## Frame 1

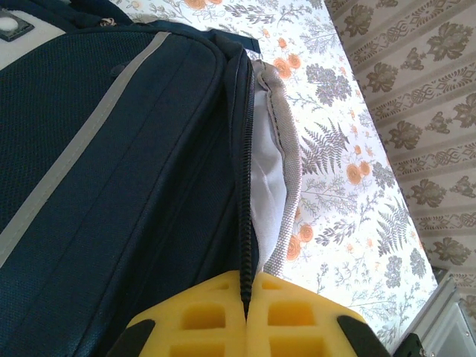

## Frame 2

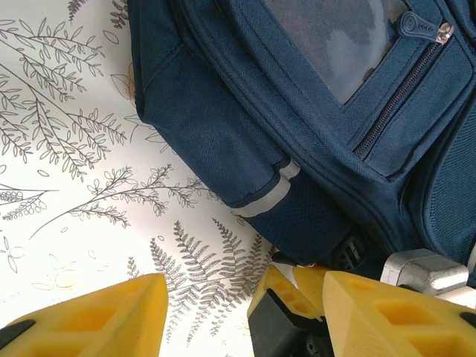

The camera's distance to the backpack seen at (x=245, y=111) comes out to 15.9 cm.
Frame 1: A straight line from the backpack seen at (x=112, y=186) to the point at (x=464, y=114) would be 66.0 cm long.
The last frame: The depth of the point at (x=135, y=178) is 18.2 cm.
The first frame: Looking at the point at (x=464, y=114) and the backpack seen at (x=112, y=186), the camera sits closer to the backpack seen at (x=112, y=186).
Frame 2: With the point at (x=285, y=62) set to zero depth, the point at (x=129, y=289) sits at -6.5 cm.
